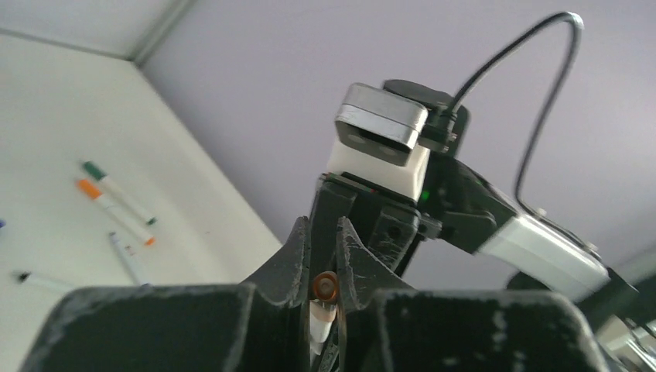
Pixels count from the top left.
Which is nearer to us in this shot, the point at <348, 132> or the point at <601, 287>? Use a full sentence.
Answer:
Of the point at <348, 132> and the point at <601, 287>, the lower depth value goes to the point at <348, 132>.
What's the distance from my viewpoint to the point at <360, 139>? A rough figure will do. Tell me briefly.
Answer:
The camera depth at the point at <360, 139> is 18 centimeters.
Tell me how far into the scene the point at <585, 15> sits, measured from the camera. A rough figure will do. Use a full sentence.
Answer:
In camera coordinates, the point at <585, 15> has a depth of 61 centimeters.
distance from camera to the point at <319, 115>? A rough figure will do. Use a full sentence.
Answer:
Measured from the camera, the point at <319, 115> is 74 centimeters away.
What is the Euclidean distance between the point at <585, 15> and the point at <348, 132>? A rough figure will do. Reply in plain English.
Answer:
Straight-line distance, the point at <585, 15> to the point at <348, 132>: 70 centimeters.
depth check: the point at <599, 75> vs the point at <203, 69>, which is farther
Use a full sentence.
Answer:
Looking at the point at <599, 75> and the point at <203, 69>, the one further back is the point at <203, 69>.
